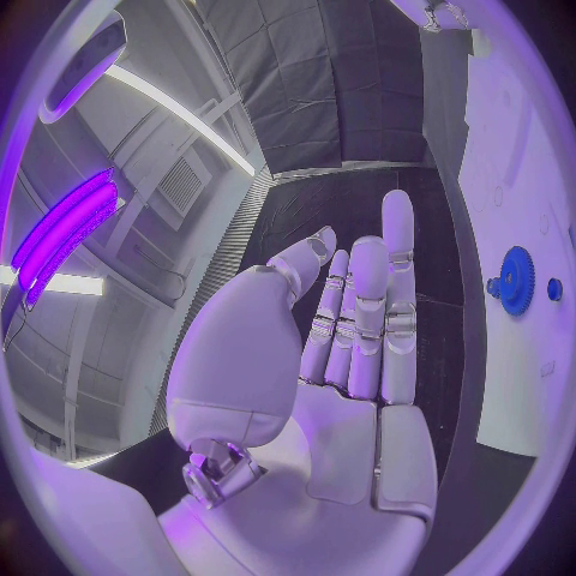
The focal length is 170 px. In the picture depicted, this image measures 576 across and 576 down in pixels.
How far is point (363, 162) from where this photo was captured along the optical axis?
107.2 centimetres

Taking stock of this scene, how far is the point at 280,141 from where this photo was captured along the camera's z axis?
3.630ft

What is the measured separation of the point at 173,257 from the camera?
158.1cm

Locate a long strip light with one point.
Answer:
[181,114]

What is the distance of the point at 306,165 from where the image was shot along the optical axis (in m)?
1.219

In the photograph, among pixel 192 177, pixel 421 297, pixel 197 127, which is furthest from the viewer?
pixel 192 177

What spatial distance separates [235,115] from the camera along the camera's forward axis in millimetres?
1878

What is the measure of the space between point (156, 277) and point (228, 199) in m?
1.104

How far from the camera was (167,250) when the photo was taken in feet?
4.970

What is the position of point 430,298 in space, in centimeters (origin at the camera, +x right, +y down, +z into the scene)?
(66.9, 3.3, 60.9)

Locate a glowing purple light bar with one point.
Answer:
(60, 234)

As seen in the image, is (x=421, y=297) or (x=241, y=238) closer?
(x=421, y=297)

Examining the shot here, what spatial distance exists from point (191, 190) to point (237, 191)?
0.573m

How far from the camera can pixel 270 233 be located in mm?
1119

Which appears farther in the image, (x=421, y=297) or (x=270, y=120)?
(x=270, y=120)

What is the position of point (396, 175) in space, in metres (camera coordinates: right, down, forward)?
(0.755, -0.650, 0.905)

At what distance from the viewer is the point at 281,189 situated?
1.295 m

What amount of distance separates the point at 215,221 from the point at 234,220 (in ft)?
1.412

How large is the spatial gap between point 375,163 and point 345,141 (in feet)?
0.896
